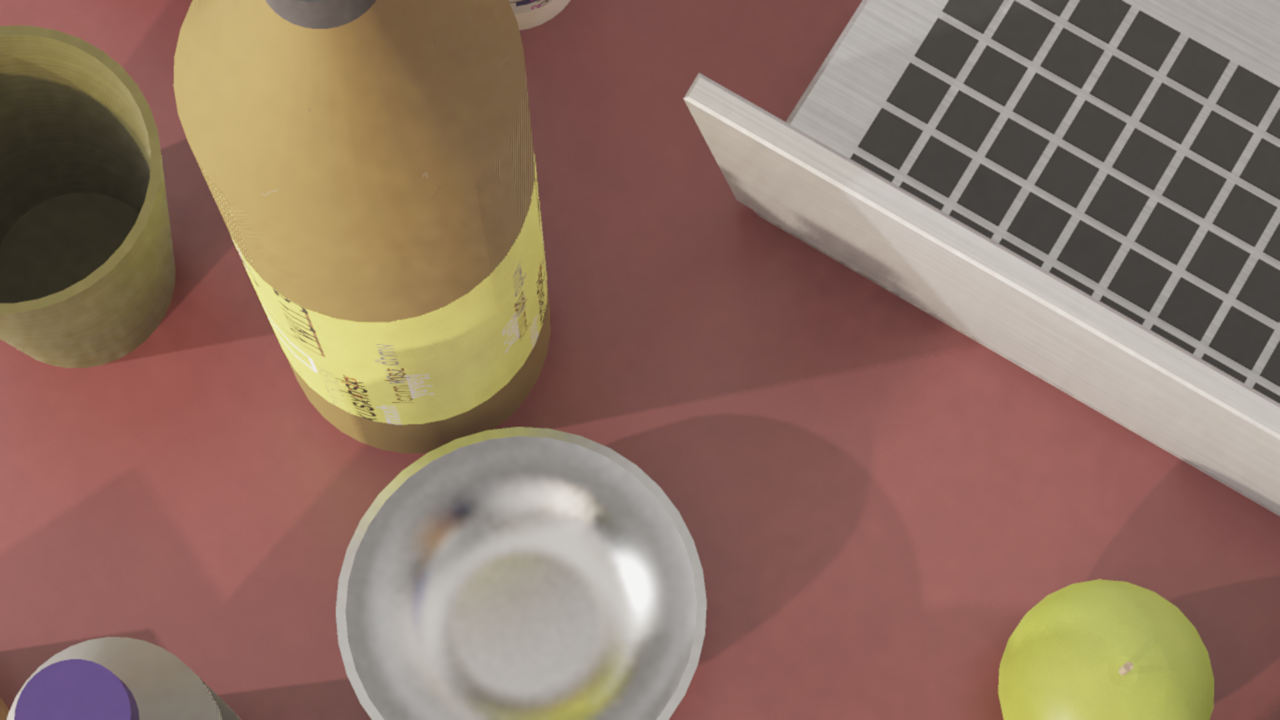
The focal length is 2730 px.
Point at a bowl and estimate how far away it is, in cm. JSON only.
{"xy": [521, 587], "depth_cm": 88.2}
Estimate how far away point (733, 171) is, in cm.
82.9
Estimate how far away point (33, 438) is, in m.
0.899
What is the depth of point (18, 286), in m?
0.909
